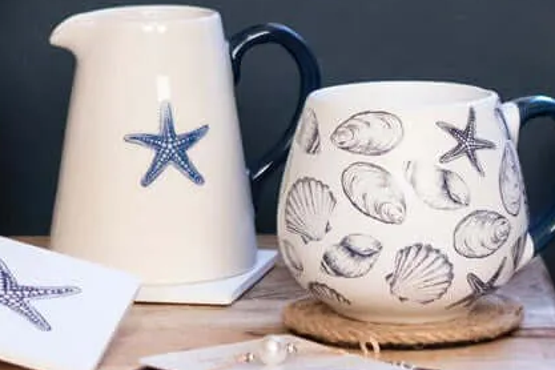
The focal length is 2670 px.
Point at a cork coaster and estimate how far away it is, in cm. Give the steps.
Location: (405, 334)
Endpoints: (288, 326), (519, 324)
Span in the image = √((519 − 288)² + (326 − 324)²) = 231 px
Physical span ≈ 9.6 cm
Distance = focal length × physical span / span in the image = 2670 × 9.6 / 231 = 111.0 cm
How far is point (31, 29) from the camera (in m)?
1.367
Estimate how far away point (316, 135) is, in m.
1.112
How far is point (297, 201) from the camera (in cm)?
111.7
